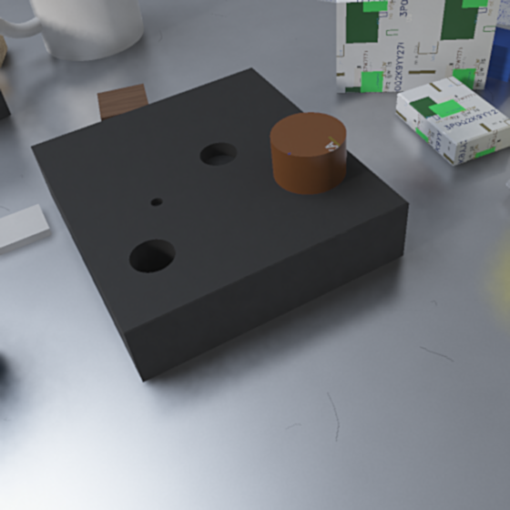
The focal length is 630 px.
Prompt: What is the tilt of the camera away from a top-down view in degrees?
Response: 45

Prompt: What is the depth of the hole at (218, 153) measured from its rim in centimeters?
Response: 0.8

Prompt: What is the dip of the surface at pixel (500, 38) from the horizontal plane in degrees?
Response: 0

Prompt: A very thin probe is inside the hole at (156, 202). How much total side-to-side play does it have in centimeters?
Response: 0.5

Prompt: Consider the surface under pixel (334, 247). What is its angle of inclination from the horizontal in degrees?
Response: 90

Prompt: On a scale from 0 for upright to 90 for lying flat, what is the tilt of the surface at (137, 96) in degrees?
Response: 90

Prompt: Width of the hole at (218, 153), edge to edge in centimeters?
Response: 1.8

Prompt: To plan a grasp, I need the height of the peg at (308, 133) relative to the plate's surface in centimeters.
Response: 2.0

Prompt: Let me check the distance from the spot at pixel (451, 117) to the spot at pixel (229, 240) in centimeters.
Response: 15.1

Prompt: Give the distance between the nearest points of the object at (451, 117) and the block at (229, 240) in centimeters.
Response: 5.9

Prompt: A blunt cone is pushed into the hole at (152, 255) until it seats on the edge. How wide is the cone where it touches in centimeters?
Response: 1.9

